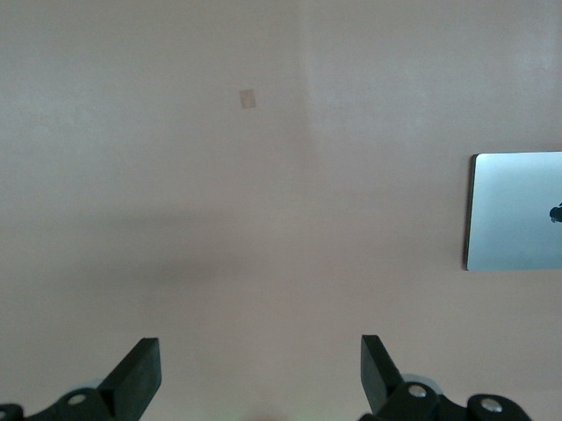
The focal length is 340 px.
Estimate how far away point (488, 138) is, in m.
0.570
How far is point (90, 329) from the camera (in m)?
0.627
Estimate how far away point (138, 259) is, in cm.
60.3
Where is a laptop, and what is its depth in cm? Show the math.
Location: (514, 232)
Edges: (513, 153), (513, 269)
Size in pixels = 269 - 153 = 116 px
Real size ≈ 20.9 cm
Distance = focal length · real size / size in pixels = 340 · 20.9 / 116 = 61.3 cm
